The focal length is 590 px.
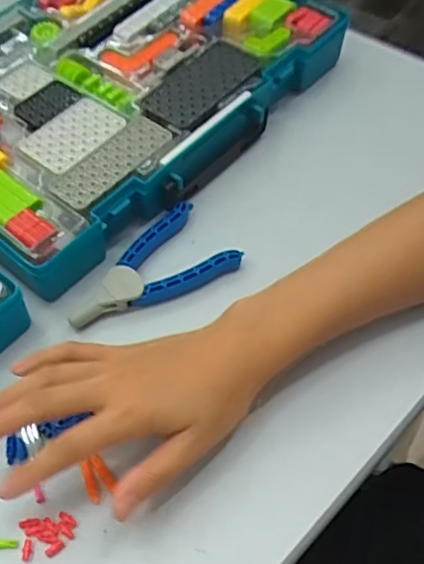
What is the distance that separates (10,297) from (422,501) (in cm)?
39.3

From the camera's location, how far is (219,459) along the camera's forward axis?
35.3 cm

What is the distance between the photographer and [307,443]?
0.36 metres

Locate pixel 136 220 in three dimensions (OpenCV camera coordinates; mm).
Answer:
(-60, -45, 468)

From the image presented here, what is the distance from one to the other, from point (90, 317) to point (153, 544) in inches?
6.54

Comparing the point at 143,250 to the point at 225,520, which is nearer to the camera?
the point at 225,520

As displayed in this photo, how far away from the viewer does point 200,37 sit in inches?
21.46

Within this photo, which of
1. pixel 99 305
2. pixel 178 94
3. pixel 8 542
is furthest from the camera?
pixel 178 94

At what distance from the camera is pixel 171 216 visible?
46.2 centimetres

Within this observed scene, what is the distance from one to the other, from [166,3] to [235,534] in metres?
0.47

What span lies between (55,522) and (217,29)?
42.8cm

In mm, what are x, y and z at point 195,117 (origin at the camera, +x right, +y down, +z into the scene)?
(-16, -124, 493)

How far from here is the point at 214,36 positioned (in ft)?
1.78

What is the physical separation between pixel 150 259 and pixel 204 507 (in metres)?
0.20

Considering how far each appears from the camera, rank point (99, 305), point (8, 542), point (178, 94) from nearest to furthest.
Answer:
point (8, 542) → point (99, 305) → point (178, 94)

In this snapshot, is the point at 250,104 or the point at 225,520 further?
the point at 250,104

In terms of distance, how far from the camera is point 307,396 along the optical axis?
0.38 m

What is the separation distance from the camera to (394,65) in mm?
587

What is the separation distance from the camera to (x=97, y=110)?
0.49m

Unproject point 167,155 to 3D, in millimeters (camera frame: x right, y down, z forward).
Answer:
(-36, -91, 468)

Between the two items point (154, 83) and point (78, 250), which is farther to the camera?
point (154, 83)

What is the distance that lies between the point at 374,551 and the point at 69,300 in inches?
12.84

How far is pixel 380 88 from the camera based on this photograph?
23.21 inches
